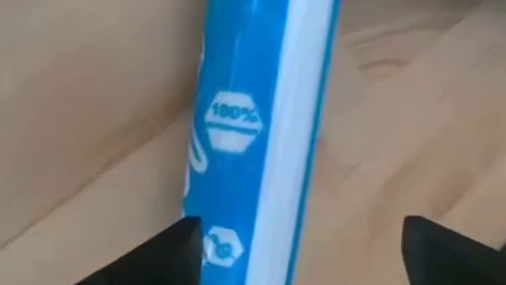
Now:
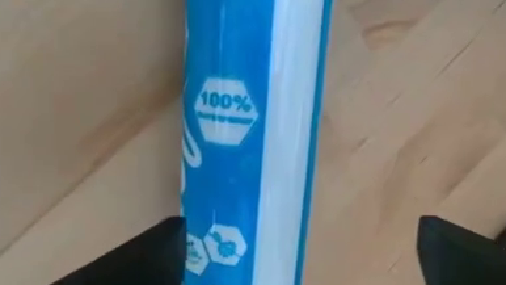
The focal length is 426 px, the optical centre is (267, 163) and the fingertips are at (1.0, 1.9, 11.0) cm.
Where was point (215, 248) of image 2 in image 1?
[212, 248]
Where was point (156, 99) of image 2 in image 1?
[167, 111]
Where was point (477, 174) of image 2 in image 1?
[459, 208]
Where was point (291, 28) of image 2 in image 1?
[298, 52]
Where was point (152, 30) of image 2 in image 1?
[170, 48]
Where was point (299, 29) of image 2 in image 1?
[305, 54]
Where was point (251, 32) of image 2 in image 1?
[261, 52]
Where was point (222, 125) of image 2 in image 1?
[228, 134]
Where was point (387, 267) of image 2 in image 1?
out of view
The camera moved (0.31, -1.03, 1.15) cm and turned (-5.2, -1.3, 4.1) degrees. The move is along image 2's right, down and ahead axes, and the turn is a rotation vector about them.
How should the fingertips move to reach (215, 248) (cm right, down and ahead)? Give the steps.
Match in image 1: (212, 248)
Lens distortion: small
Without the rotation = (212, 248) rotated by (5.2, 1.3, -4.1) degrees = (227, 212)
Disparity in y = 212 − 248 = -36 px
Pixels from centre = 212 − 163 = 49 px
Depth = (focal length × move down − pixels from centre × move ahead) ÷ disparity = (426 × (-1.03) − 49 × 1.15) ÷ (-36) = (-438.78 − 56.35) ÷ (-36) = -495.13 ÷ (-36) = 13.8 cm
Right of the camera = (x − centre x) × depth ÷ focal length = (215 − 267) × 13.8 ÷ 426 = -1.7 cm
Down from the camera = (y − centre y) × depth ÷ focal length = (248 − 163) × 13.8 ÷ 426 = 2.8 cm
Offset = (right, down, depth) − fingertips = (-1.7, 2.8, 13.8) − (1.0, 1.9, 11.0) = (-2.7, 0.9, 2.8) cm
Between the fingers? no
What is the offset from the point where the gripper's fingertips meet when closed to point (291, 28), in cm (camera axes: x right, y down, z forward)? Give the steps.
Match in image 1: (298, 52)
Lens distortion: small
Without the rotation = (298, 52) rotated by (5.2, 1.3, -4.1) degrees = (299, 7)
Disparity in y = 7 − 28 = -21 px
Pixels from centre = 7 − 163 = -156 px
Depth = (focal length × move down − pixels from centre × move ahead) ÷ disparity = (426 × (-1.03) − (-156) × 1.15) ÷ (-21) = (-438.78 − (-179.4)) ÷ (-21) = -259.38 ÷ (-21) = 12.4 cm
Right of the camera = (x − centre x) × depth ÷ focal length = (291 − 267) × 12.4 ÷ 426 = 0.7 cm
Down from the camera = (y − centre y) × depth ÷ focal length = (28 − 163) × 12.4 ÷ 426 = -3.9 cm
Offset = (right, down, depth) − fingertips = (0.7, -3.9, 12.4) − (1.0, 1.9, 11.0) = (-0.3, -5.8, 1.4) cm
Between the fingers? no
